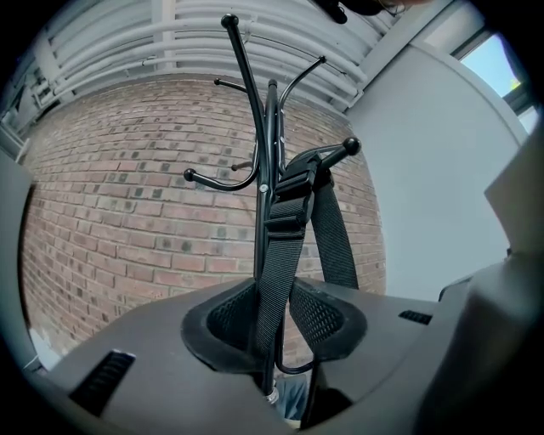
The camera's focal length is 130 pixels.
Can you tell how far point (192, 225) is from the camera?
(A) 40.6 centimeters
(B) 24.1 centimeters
A
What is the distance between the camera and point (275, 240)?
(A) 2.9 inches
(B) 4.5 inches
B
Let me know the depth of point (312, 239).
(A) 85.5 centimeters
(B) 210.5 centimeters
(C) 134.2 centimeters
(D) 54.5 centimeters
D
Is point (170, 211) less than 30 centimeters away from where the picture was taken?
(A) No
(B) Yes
A
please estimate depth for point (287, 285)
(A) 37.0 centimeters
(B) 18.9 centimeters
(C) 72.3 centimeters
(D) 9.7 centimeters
D
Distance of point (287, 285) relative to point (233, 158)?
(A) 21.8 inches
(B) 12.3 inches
A
